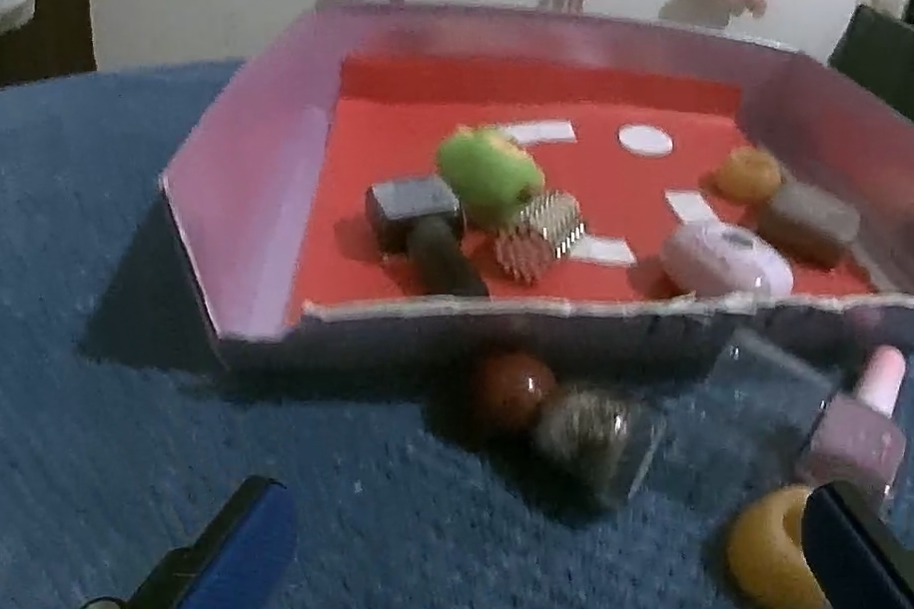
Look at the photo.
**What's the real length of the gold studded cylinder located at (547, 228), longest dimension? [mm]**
38 millimeters

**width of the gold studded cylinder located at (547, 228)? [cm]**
2.2 centimeters

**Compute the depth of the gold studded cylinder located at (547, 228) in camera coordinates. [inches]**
8.7 inches

